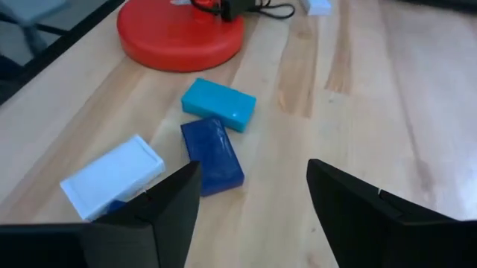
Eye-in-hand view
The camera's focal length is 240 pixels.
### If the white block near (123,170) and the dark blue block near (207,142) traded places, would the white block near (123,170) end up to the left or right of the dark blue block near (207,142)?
Right.

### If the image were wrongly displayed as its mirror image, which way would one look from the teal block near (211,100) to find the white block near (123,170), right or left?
Right.

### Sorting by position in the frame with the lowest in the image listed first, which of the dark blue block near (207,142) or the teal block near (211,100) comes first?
The dark blue block.

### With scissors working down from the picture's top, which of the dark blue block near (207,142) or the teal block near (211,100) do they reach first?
The teal block.

